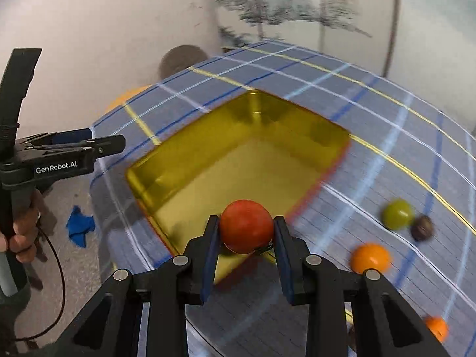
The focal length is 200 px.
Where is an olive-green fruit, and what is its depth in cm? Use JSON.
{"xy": [397, 214], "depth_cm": 16.8}
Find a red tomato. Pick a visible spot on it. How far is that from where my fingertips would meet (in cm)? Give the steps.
Where the fingertips would meet: pixel (246, 225), depth ~ 12.9 cm
Red tomato: pixel (246, 226), depth ~ 10.2 cm
Forward = object depth - fingertip depth = 10.2 - 12.9 = -2.7 cm
Right of the fingertips ~ 0.0 cm
Down from the fingertips ~ -0.7 cm
Straight-line distance = sqrt(forward**2 + right**2 + down**2) = sqrt((-2.7)**2 + 0.0**2 + (-0.7)**2) = 2.8 cm
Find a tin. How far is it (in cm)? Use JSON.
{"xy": [168, 161], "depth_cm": 26.2}
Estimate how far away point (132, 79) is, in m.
1.331
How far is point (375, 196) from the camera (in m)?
0.215
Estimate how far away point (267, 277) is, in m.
0.176
